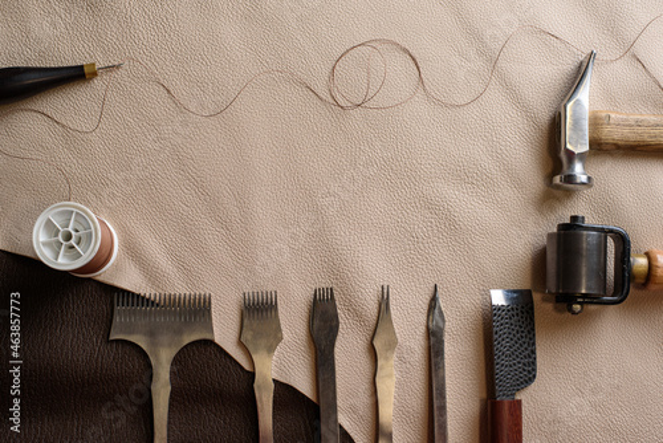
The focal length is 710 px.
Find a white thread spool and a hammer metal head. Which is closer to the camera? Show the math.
White thread spool: pixel (74, 240), depth ≈ 46.6 cm
Hammer metal head: pixel (576, 133), depth ≈ 51.5 cm
Depths: 46.6 < 51.5
Closer to the camera: white thread spool
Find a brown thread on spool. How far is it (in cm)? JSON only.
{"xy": [100, 253], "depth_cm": 47.3}
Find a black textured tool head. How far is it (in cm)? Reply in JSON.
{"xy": [513, 341], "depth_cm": 51.2}
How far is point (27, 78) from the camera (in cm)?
49.4
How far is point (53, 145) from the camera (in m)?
0.51
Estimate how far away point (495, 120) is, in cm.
53.3
